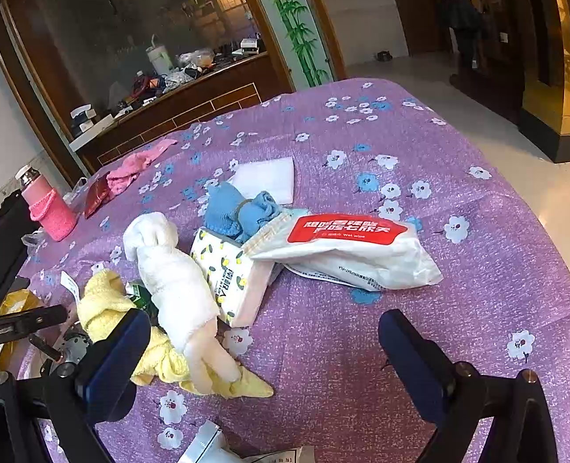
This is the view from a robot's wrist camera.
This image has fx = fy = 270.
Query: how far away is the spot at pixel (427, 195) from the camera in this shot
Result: ~213 mm.
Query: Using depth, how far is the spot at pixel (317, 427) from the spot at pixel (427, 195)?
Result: ~197 mm.
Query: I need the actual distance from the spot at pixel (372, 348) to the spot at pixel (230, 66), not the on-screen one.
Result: ~1145 mm.
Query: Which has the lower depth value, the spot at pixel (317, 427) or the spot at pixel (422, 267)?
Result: The spot at pixel (317, 427).
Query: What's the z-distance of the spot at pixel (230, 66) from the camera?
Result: ~962 mm.
